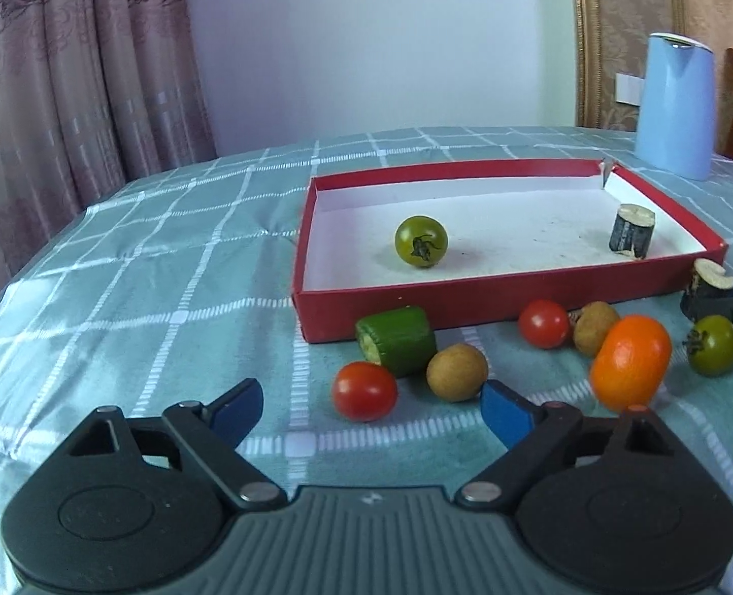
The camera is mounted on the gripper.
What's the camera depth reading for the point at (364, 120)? 1104 mm
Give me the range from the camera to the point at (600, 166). 333 mm
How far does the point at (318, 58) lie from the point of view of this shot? 998 mm
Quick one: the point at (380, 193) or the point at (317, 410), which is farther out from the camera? The point at (380, 193)
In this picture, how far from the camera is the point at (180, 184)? 484 mm
